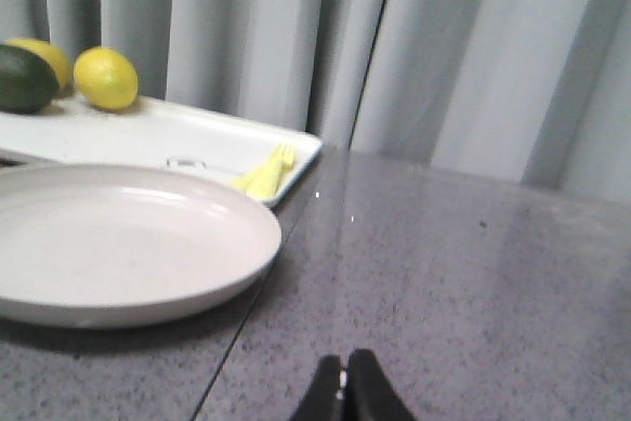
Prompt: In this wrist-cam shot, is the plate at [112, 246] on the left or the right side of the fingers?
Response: left

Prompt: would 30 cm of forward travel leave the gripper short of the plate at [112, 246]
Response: No

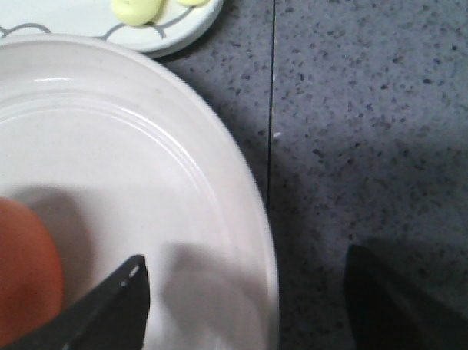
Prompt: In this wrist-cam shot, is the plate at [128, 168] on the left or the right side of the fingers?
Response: left

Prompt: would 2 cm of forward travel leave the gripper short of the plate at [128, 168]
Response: Yes

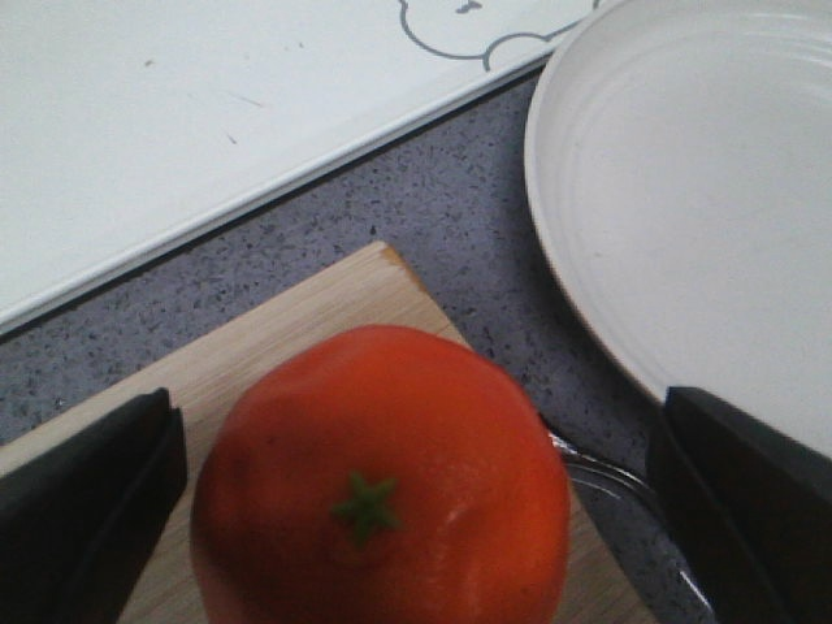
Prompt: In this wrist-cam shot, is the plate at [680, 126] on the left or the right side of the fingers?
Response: right

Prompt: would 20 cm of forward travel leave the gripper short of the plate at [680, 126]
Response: No

